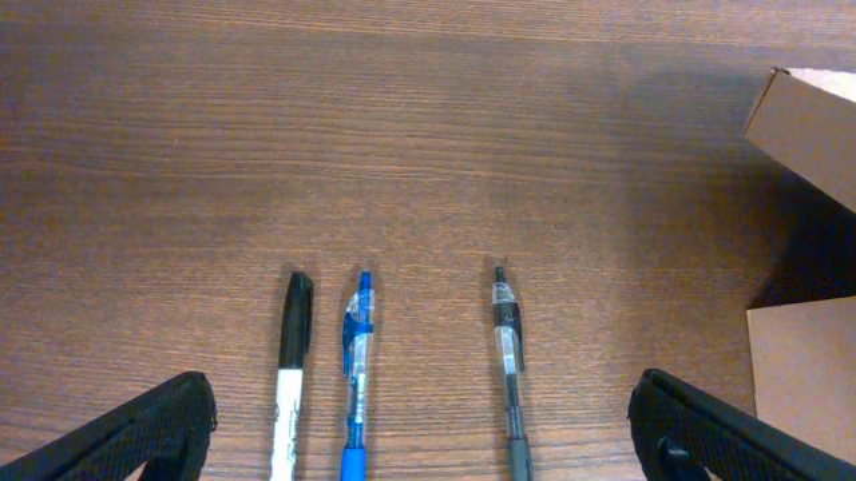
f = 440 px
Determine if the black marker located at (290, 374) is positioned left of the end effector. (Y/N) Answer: Y
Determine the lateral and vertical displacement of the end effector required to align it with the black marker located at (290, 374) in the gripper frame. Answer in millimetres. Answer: 68 to the left; 82 down
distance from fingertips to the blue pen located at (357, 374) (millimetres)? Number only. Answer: 136
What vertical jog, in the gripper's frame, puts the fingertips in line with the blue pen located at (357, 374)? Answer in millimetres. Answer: 86 down
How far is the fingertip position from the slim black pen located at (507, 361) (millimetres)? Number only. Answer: 142
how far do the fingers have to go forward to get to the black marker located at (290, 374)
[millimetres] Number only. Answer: 94
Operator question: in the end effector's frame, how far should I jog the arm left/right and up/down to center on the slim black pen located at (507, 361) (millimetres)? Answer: 42 to the right; 84 down
